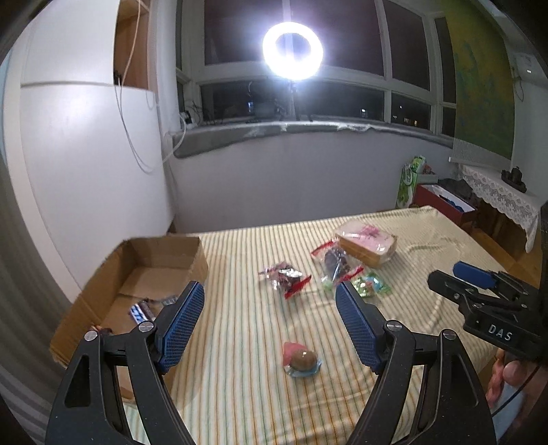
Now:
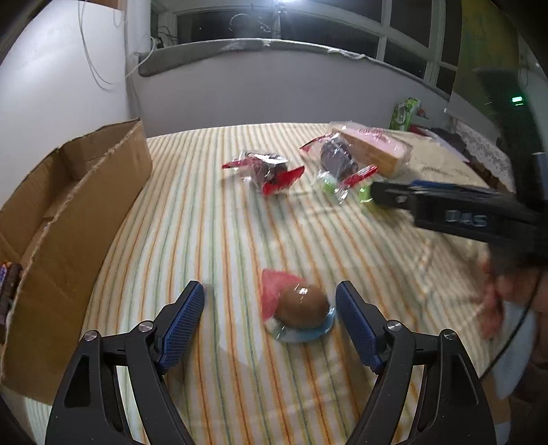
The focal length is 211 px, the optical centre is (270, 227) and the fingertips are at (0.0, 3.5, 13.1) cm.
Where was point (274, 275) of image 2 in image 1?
[290, 344]
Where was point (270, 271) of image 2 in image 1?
[288, 343]
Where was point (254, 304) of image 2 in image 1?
[279, 359]
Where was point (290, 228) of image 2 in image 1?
[300, 317]
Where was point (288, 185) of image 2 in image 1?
[300, 289]
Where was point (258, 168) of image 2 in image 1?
[281, 281]
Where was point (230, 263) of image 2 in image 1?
[266, 338]
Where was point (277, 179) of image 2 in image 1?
[293, 288]
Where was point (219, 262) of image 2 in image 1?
[260, 337]
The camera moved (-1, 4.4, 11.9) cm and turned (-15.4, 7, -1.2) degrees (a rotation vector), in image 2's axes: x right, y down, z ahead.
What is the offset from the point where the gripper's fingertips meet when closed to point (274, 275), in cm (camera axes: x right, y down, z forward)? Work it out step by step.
In image 1: (290, 344)
Lens distortion: too large to triangulate
Depth by eye ~ 11.8 cm
Right of the camera = (x - centre x) * depth / focal length = (274 - 270) * 11.8 / 211 = 0.2 cm
Down from the camera = (y - centre y) * depth / focal length = (275 - 227) * 11.8 / 211 = 2.7 cm
From the fingertips = (right, down, depth) - fingertips = (0.2, 2.7, 11.8) - (0.0, 3.5, 13.1) = (0.2, -0.8, -1.3) cm
Between the fingers? maybe
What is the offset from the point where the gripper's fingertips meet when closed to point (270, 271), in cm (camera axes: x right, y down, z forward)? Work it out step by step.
In image 1: (288, 343)
Lens distortion: too large to triangulate
Depth by eye ~ 12.0 cm
Right of the camera = (x - centre x) * depth / focal length = (270 - 270) * 12.0 / 211 = 0.0 cm
Down from the camera = (y - centre y) * depth / focal length = (271 - 227) * 12.0 / 211 = 2.5 cm
From the fingertips = (right, down, depth) - fingertips = (0.0, 2.5, 12.0) - (0.0, 3.5, 13.1) = (0.0, -1.0, -1.1) cm
Between the fingers? maybe
